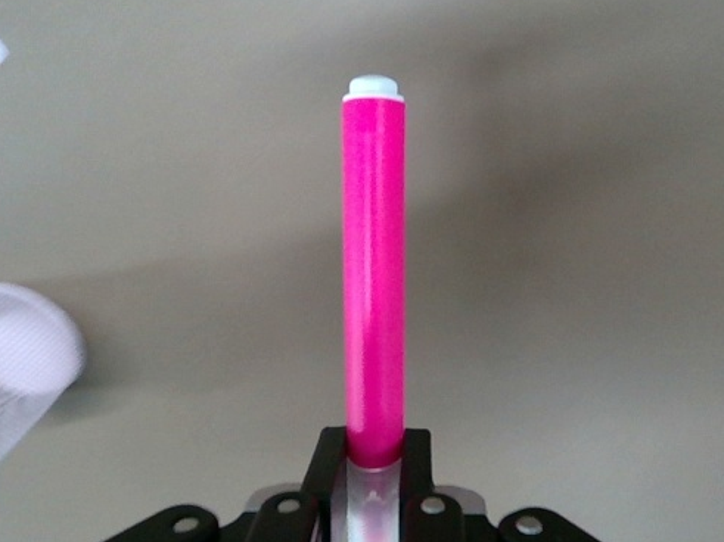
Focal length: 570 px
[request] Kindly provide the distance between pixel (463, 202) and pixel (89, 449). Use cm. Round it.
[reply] Just about 31 centimetres.
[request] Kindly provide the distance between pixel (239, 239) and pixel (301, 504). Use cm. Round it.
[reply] Just about 20 centimetres.
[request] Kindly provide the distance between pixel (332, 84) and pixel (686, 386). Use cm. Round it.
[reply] Just about 26 centimetres.
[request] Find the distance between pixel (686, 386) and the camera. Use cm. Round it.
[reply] Roughly 31 centimetres from the viewpoint.
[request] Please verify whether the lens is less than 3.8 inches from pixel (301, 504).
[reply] no
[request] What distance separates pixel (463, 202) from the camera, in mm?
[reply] That's 278 millimetres.
